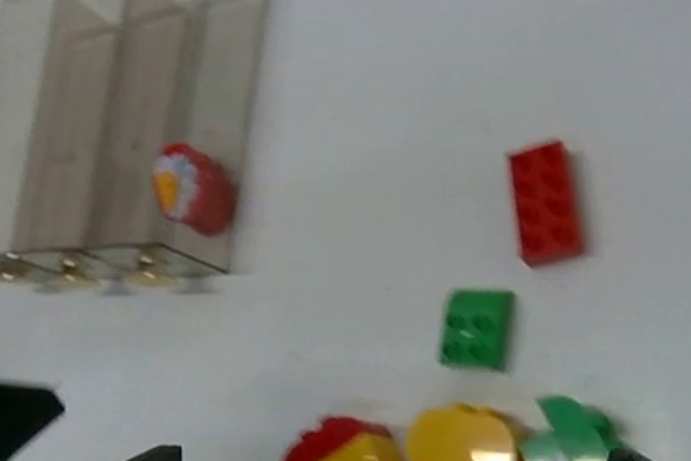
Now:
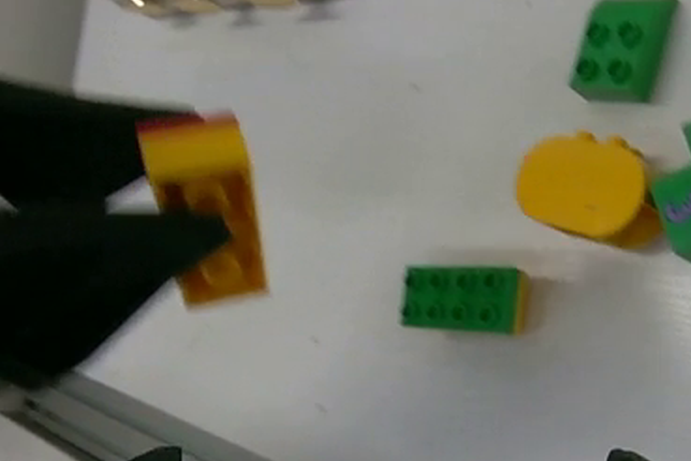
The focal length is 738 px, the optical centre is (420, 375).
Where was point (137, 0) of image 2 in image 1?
[7, 275]
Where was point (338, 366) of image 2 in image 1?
out of view
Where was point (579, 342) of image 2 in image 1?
out of view
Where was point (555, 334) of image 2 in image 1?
out of view
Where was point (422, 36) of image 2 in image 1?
[298, 312]
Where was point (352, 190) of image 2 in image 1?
[245, 446]
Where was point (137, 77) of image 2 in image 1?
out of view
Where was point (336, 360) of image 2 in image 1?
out of view
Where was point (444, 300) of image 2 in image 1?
out of view
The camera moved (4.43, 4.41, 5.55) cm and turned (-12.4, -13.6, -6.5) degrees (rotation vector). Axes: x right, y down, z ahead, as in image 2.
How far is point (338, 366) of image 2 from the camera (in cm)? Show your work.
In image 1: out of view, so can't triangulate
Depth by eye ≈ 44.3 cm
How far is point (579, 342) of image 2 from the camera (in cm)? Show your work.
In image 1: out of view, so can't triangulate
Depth by eye ≈ 34.4 cm
